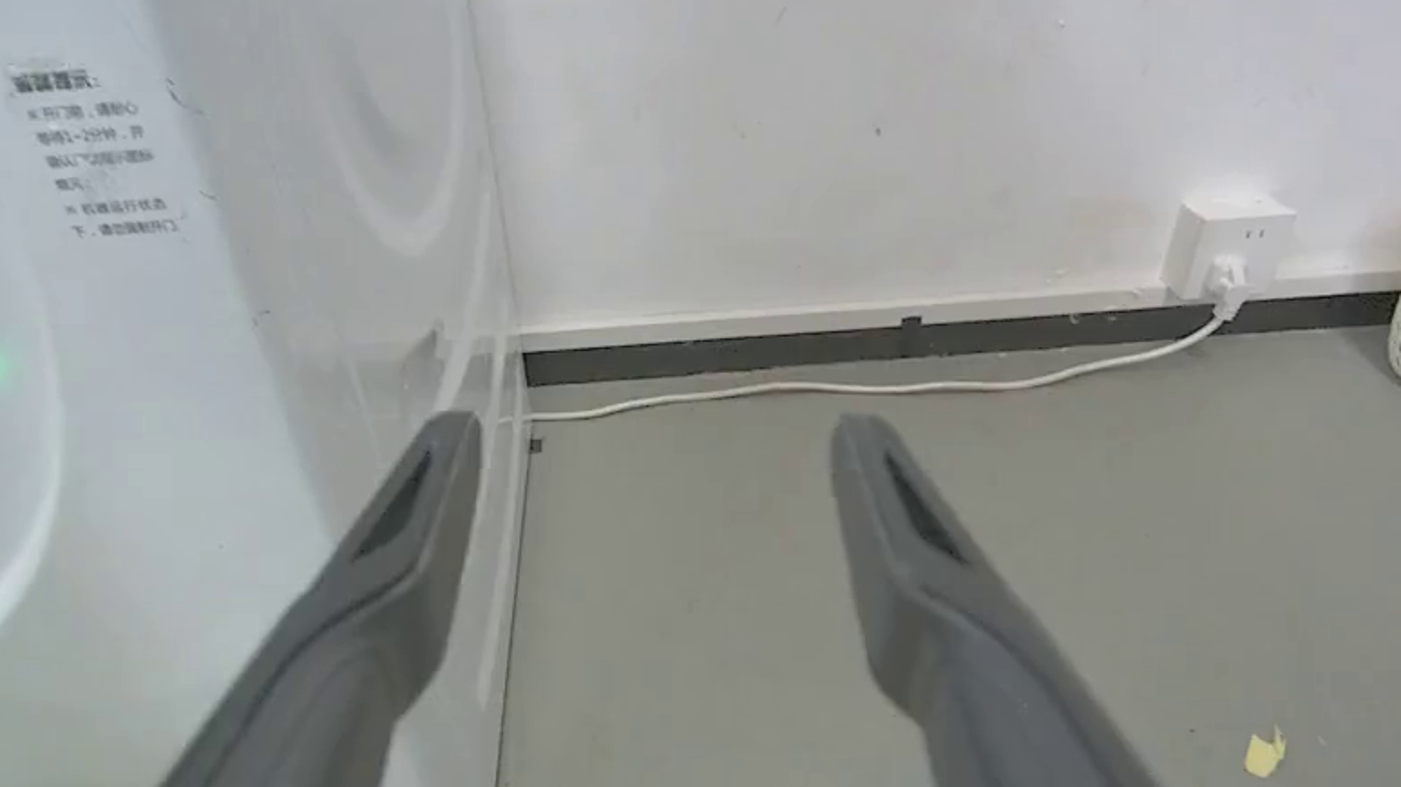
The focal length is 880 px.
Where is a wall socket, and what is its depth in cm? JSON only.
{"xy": [1235, 227], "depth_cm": 82.9}
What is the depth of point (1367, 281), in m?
0.893
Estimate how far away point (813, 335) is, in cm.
89.4
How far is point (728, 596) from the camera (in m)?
0.698
